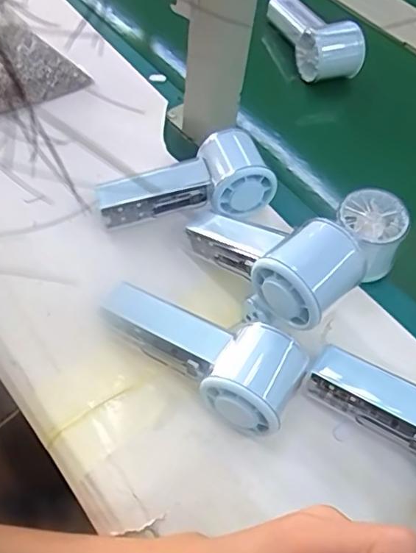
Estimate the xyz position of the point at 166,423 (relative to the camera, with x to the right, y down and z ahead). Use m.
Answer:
(-0.029, 0.103, 0.381)

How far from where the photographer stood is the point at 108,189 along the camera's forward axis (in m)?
0.46

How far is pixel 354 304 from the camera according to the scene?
453 mm

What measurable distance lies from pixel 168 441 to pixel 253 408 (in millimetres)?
70

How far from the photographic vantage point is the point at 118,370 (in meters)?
0.40

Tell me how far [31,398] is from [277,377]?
17.4 cm

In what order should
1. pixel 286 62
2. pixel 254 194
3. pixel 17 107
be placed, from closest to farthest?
pixel 254 194, pixel 17 107, pixel 286 62

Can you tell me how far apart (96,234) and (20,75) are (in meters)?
0.19

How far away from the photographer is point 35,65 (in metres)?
0.54

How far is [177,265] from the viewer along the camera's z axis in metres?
0.46

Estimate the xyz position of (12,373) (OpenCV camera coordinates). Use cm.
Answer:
(-14.1, 7.0, 39.1)

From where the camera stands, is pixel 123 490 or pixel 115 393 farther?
pixel 115 393

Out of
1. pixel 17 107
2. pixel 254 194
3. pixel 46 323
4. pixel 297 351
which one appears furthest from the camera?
pixel 17 107

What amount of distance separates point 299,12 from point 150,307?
43.2cm

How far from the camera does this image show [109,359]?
39.9cm

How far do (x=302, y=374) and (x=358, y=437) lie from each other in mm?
58

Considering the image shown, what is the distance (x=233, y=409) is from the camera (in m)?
0.36

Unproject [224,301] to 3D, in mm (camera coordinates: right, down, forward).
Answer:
(14, 20, 446)

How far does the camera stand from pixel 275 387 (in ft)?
1.26

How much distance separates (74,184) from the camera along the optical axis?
498 millimetres

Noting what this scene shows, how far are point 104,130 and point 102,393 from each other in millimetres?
279

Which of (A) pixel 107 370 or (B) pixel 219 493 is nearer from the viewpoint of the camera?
(B) pixel 219 493
